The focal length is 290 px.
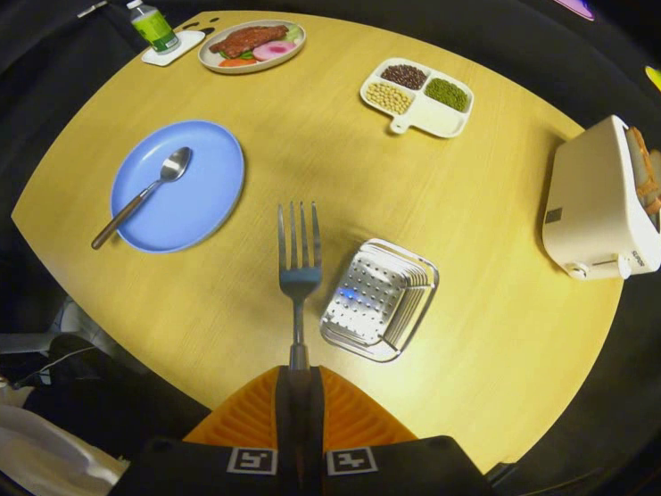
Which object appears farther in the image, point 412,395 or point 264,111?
point 264,111

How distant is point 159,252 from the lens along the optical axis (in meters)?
0.304

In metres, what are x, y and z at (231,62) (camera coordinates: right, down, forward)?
(-0.163, -0.381, 0.393)

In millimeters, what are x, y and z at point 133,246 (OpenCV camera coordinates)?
(-244, -4, 305)

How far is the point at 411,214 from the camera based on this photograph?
13.40 inches

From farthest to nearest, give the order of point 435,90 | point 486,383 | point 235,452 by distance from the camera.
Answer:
point 435,90 > point 486,383 > point 235,452

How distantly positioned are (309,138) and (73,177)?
0.426 m

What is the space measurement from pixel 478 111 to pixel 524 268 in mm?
281

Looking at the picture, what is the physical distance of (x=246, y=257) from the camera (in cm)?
32.8

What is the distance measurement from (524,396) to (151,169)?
627 millimetres

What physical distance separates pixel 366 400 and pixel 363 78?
0.479 m

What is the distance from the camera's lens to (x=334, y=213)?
34.1 centimetres

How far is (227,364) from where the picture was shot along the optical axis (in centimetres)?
29.9

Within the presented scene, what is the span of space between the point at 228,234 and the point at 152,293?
5.23 inches

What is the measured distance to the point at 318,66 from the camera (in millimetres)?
399

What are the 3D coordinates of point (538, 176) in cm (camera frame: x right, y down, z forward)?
(31.8, -12.6, 34.8)

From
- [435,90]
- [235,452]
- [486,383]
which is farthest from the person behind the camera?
[435,90]

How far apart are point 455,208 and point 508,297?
143mm

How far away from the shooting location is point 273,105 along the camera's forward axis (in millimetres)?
379

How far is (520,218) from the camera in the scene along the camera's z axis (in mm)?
335

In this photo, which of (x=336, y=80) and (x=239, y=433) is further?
(x=336, y=80)

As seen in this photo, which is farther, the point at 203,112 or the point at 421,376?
the point at 203,112

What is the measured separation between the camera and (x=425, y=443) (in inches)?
2.58
